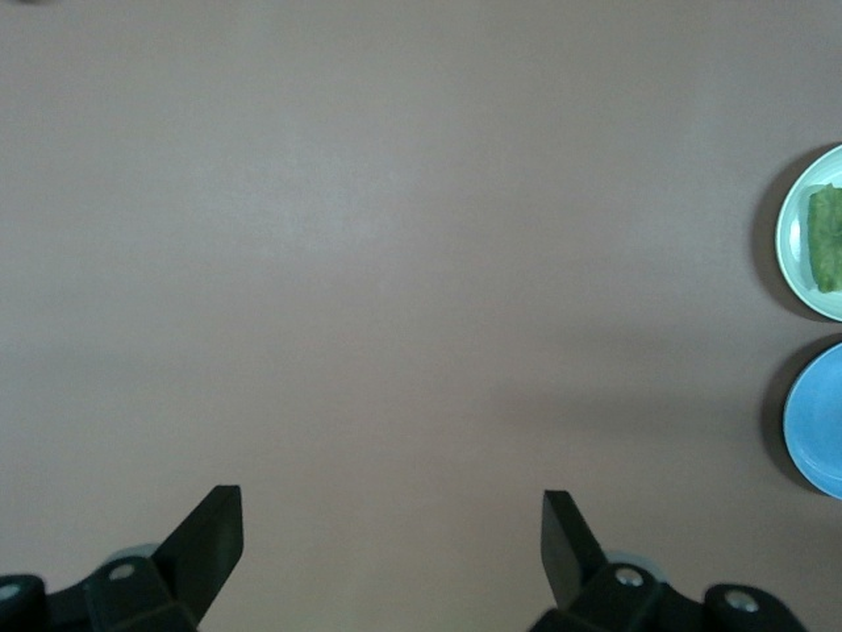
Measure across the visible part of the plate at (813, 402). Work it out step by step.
True size ≈ 14.6 cm
Opposite edges: (813, 360), (813, 483)
Size in pixels = 483 − 360 = 123 px
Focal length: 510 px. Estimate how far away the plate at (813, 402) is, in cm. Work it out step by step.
Distance from the camera = focal length × true size ÷ size in pixels = 510 × 14.6 ÷ 123 = 60.5 cm
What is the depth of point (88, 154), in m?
0.62
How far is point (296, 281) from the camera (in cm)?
61.6
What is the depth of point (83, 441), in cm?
66.5
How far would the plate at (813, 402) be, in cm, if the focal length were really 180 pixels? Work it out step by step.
Distance from the camera = focal length × true size ÷ size in pixels = 180 × 14.6 ÷ 123 = 21.4 cm
